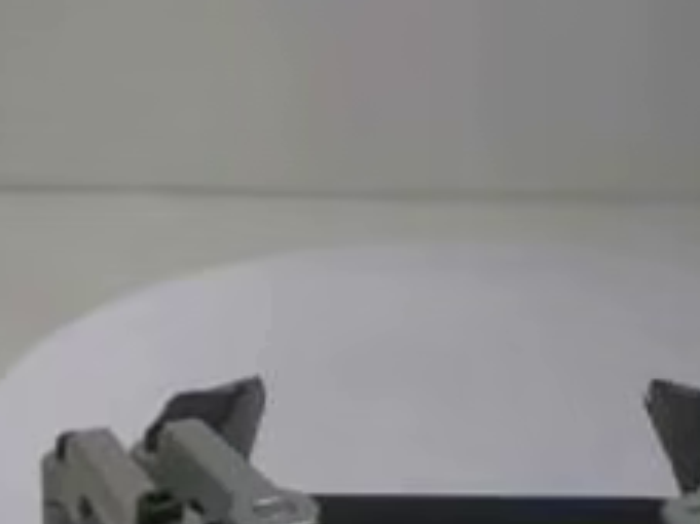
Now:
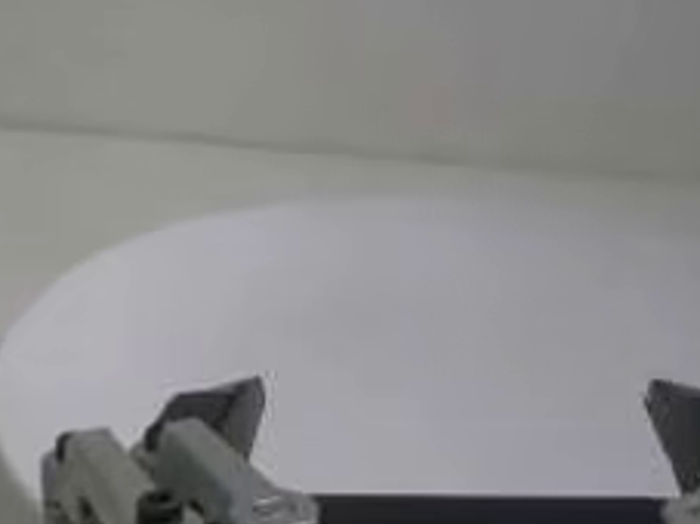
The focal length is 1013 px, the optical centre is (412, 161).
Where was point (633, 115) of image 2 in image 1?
[630, 142]
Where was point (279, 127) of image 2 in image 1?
[265, 177]
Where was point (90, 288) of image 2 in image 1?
[56, 365]
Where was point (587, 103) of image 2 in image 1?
[581, 132]
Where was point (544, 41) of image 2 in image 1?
[532, 72]
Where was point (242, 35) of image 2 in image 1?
[222, 84]
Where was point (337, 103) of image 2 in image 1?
[324, 148]
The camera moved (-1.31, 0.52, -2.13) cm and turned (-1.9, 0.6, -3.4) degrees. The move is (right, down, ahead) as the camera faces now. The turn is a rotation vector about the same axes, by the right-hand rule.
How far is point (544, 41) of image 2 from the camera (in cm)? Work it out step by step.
Match in image 1: (532, 72)
Lens distortion: small
Without the rotation = (532, 72) rotated by (1.9, -0.6, 3.4) degrees = (528, 45)
Parallax in x = 528 - 544 = -16 px
Pixels from centre = 528 - 412 = 116 px
Depth = (focal length × move right - pixels from centre × move ahead) / parallax = (1013 × (-1.31) - 116 × (-2.13)) / (-16) = (-1327.03 - (-247.08)) / (-16) = -1079.95 / (-16) = 67.5 cm
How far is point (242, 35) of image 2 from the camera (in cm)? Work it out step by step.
Match in image 1: (222, 84)
Lens distortion: small
Without the rotation = (222, 84) rotated by (1.9, -0.6, 3.4) degrees = (216, 38)
Parallax in x = 216 - 242 = -26 px
Pixels from centre = 216 - 412 = -196 px
Depth = (focal length × move right - pixels from centre × move ahead) / parallax = (1013 × (-1.31) - (-196) × (-2.13)) / (-26) = (-1327.03 - 417.48) / (-26) = -1744.51 / (-26) = 67.1 cm
